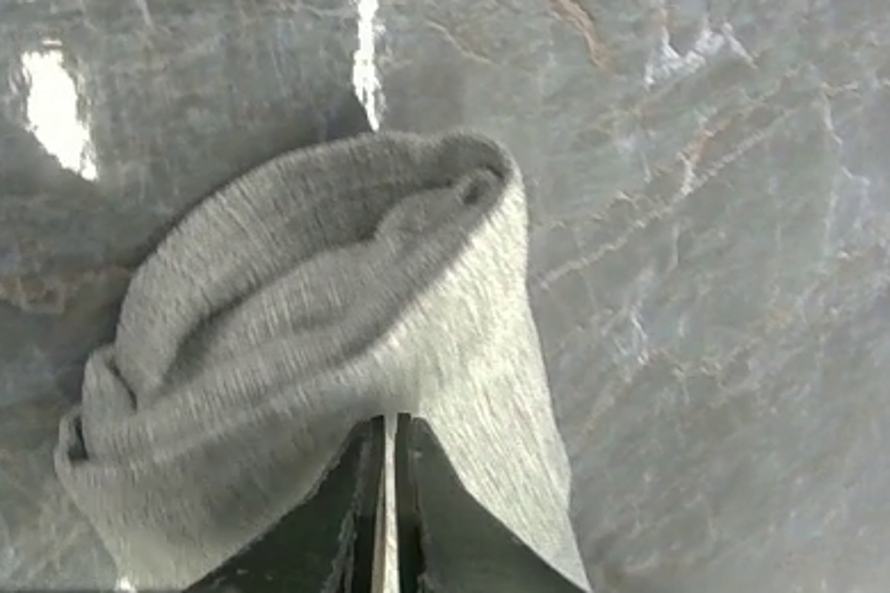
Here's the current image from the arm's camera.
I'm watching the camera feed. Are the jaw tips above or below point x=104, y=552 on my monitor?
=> The jaw tips appear above point x=104, y=552 in the camera image.
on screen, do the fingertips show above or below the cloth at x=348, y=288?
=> In the image, the fingertips are below the cloth at x=348, y=288.
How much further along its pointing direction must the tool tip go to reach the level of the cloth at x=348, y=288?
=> Around 1.3cm forward.
